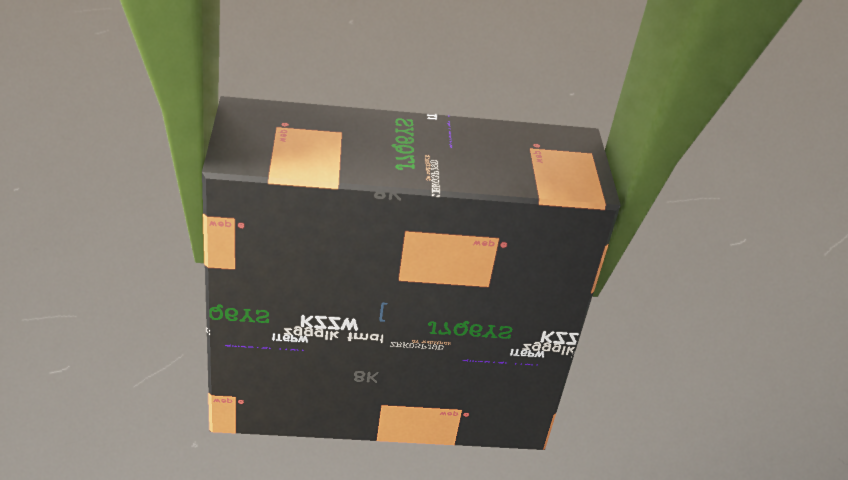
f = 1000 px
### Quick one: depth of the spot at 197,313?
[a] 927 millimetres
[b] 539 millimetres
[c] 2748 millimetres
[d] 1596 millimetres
b

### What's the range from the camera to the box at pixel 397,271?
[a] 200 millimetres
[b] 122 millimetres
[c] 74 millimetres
a

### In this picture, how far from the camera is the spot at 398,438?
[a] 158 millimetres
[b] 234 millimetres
b

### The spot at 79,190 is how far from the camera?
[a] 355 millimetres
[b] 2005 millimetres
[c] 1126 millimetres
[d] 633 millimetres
d

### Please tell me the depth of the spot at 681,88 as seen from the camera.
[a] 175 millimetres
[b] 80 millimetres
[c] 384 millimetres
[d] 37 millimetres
a

